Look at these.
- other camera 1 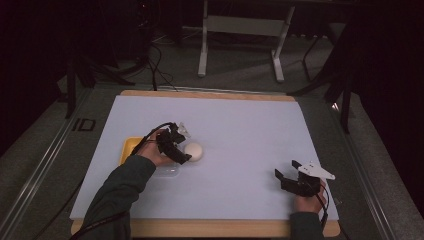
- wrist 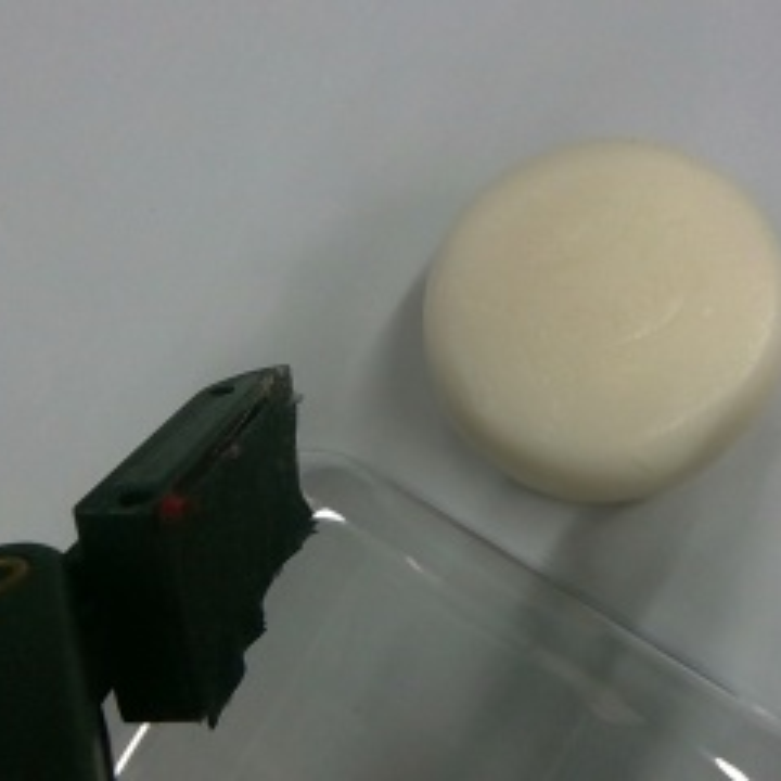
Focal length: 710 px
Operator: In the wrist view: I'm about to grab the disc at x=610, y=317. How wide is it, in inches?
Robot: 2.6 inches
